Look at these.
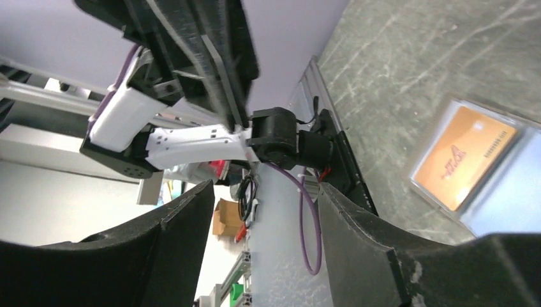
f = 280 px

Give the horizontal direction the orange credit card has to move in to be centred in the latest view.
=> left
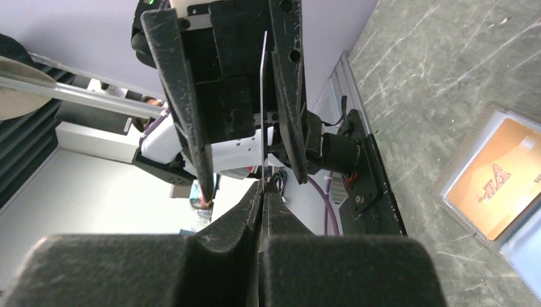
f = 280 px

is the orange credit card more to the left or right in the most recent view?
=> right
